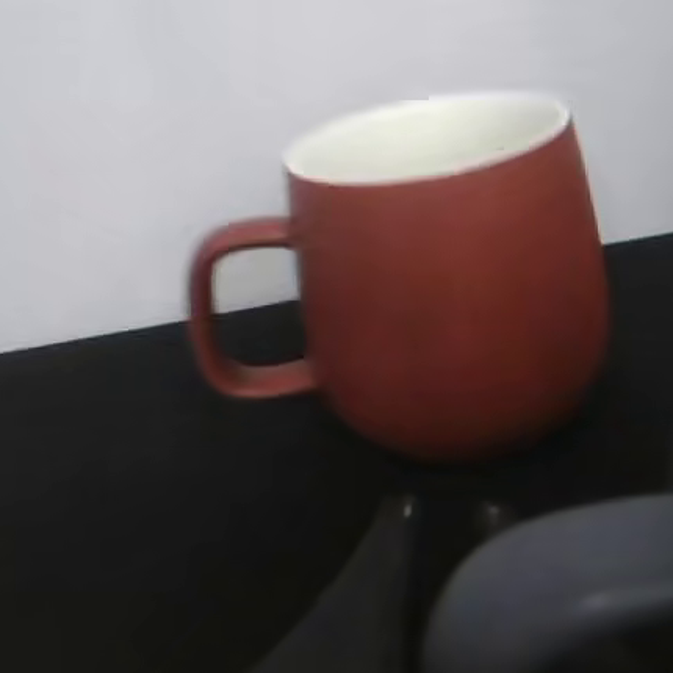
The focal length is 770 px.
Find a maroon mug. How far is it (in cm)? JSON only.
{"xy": [451, 282], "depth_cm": 17.8}
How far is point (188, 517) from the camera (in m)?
0.20
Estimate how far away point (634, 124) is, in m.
0.30
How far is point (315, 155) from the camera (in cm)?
21.4
